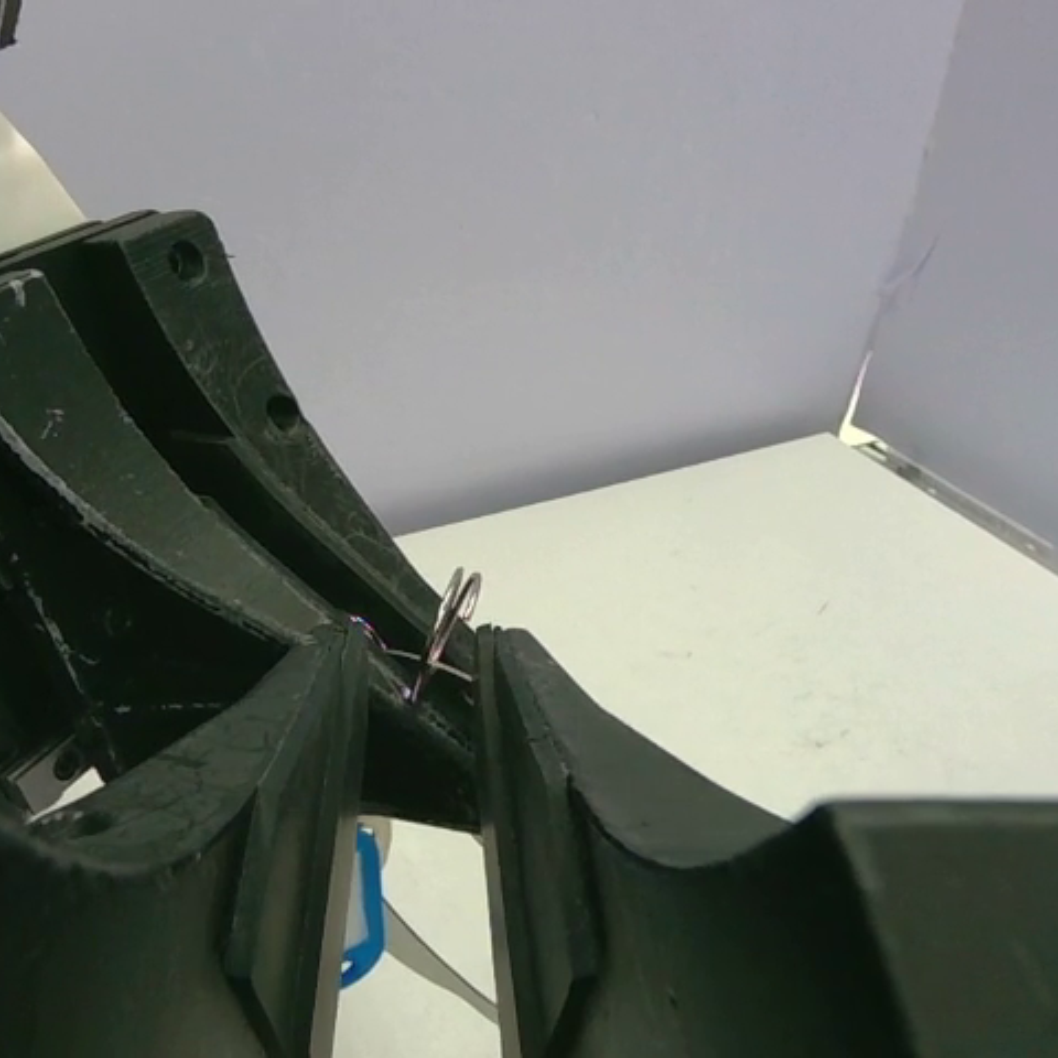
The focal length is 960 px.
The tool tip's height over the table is 303 millimetres.
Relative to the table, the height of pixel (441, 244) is 209 millimetres.
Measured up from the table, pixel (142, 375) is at 328 millimetres.
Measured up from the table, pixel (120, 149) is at 281 millimetres.
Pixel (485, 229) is 216 millimetres above the table.
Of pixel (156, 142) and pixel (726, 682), pixel (156, 142) is higher.
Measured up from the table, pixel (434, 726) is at 290 millimetres.
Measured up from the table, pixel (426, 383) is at 111 millimetres.
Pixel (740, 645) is 0 millimetres above the table.
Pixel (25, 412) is 333 millimetres above the table.
